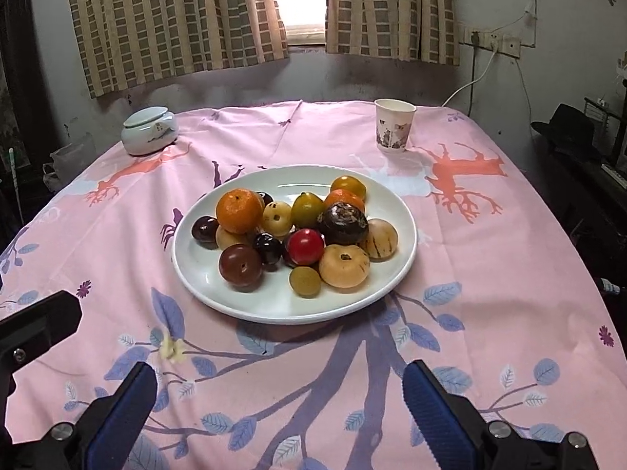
If the paper cup is struck on the side facing away from the orange at <238, 211>, which way does it get knocked from the camera's view, right or left?
left

With the photo rotated by two full turns, is the paper cup to the left or right of the orange at <238, 211>?
right

With +z pointing forward from the camera, does the paper cup have the greater z coordinate compared with the orange at <238, 211>?
yes

